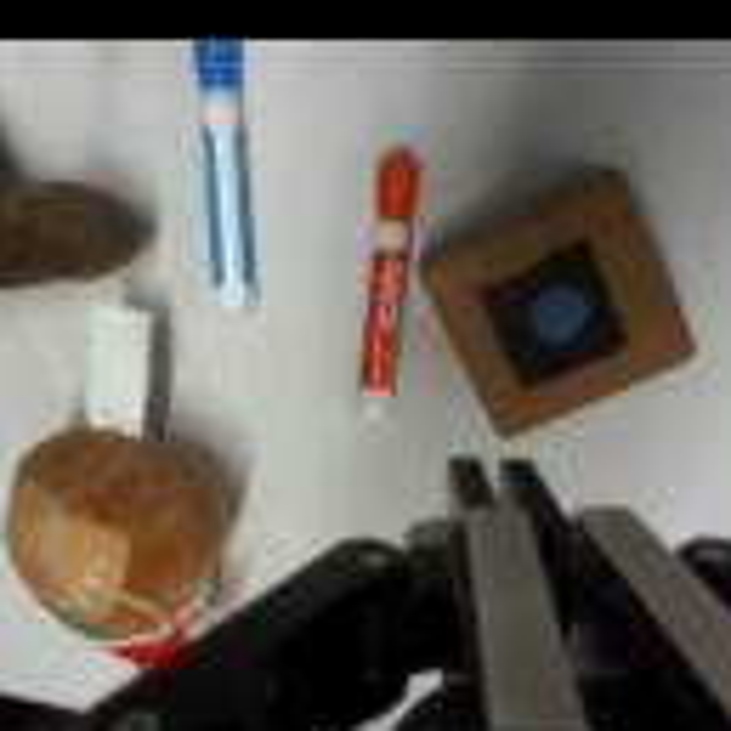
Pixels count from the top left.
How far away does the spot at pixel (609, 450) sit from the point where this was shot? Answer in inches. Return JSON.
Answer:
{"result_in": 13.1}
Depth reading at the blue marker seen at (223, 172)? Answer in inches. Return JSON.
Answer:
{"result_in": 11.7}
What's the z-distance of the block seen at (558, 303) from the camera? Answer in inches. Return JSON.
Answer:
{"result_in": 11.0}
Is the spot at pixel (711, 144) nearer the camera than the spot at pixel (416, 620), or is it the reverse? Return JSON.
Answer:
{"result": "spot at pixel (416, 620)"}
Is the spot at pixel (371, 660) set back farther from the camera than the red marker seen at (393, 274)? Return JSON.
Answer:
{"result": false}
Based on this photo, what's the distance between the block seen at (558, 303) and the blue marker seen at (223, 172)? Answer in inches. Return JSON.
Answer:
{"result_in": 5.9}
